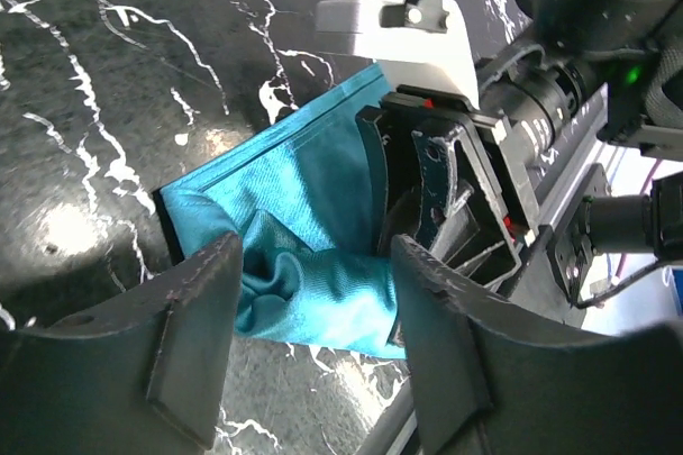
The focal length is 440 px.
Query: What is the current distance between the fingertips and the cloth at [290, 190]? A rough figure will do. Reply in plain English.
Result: Around 0.09 m, I'd say.
